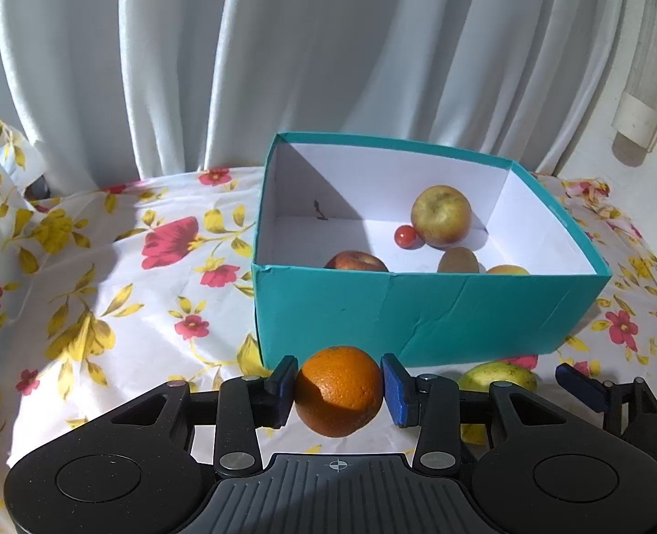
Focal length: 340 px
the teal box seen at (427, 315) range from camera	213 millimetres.
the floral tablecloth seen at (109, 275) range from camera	305 millimetres.
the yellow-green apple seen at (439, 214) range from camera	348 millimetres.
